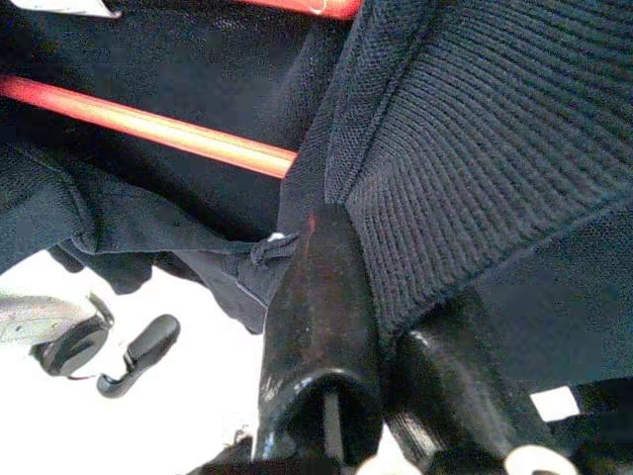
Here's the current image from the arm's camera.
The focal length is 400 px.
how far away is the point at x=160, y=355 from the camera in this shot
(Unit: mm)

772

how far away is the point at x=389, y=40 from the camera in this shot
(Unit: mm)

74

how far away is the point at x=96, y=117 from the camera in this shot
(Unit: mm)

137

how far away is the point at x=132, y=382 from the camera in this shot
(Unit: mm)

747

